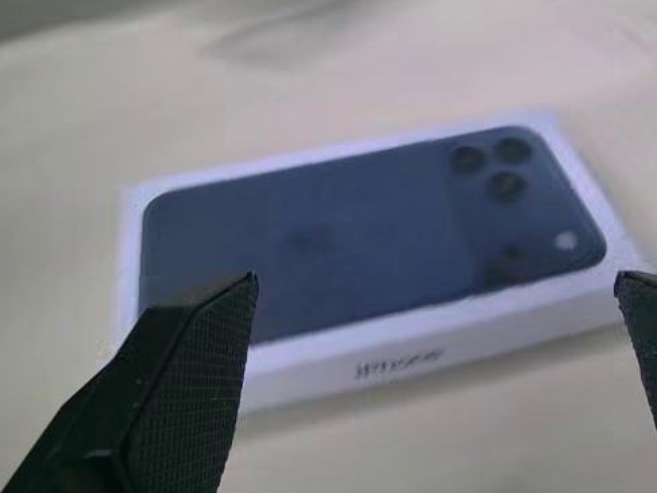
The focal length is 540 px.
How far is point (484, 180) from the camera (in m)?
0.20
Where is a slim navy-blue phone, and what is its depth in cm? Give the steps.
Position in the image: (471, 185)
Opposite edges: (139, 282), (578, 196)
Size in pixels = sqrt((578 - 139)^2 + (282 - 196)^2) = 447 px
Physical size ≈ 15.2 cm
Depth = focal length * physical size / size in pixels = 540 * 15.2 / 447 = 18.4 cm
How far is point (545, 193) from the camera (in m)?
0.19
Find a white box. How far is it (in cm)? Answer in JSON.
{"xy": [422, 341], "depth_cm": 16.0}
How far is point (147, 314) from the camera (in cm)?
7.3
